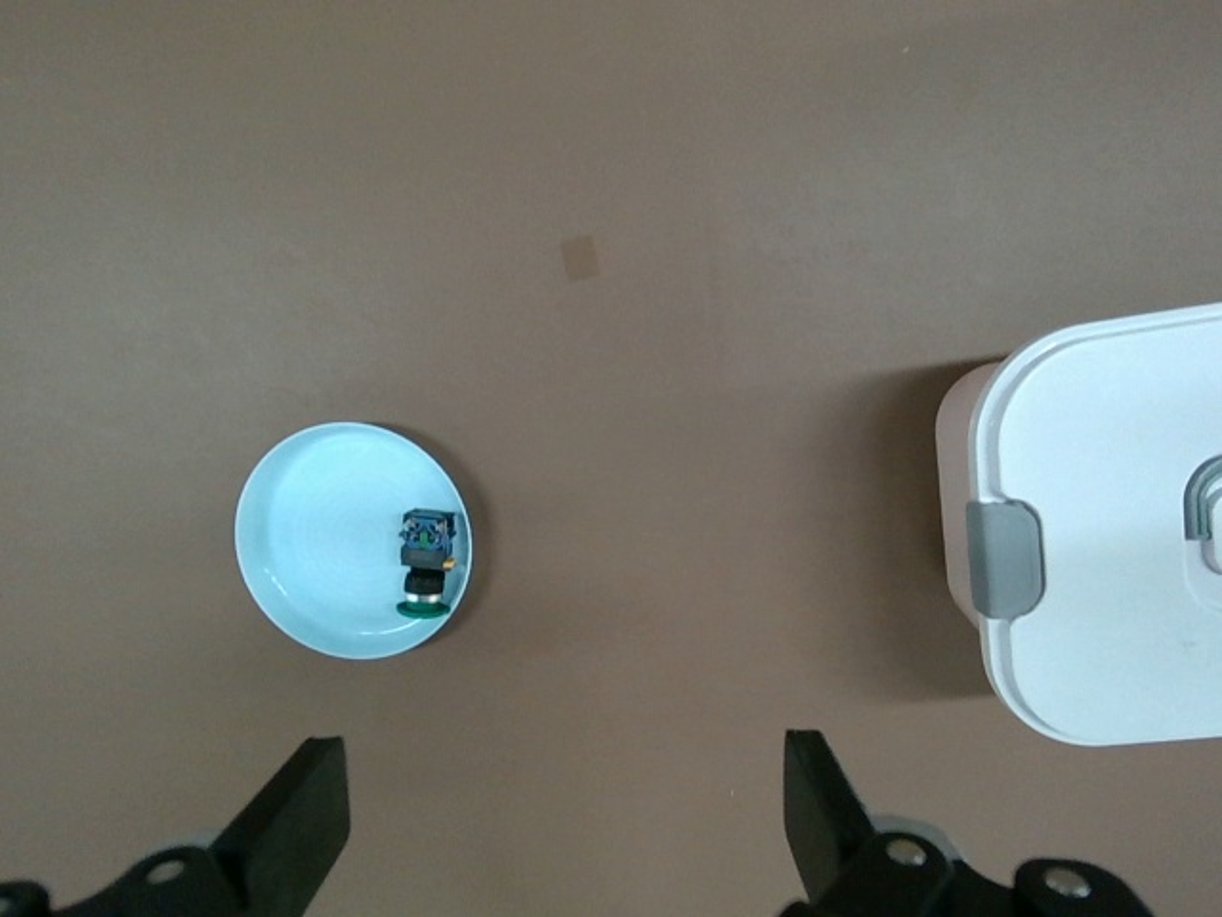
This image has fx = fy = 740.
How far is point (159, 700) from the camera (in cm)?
61.1
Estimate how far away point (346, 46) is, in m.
0.529
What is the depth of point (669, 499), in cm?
56.0
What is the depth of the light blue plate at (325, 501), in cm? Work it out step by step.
Actual size ≈ 18.3 cm
Edge pixels: (353, 423), (353, 658)
Size in the image = 658 - 423 = 235 px
Depth = focal length × actual size / size in the image = 740 × 18.3 / 235 = 57.6 cm
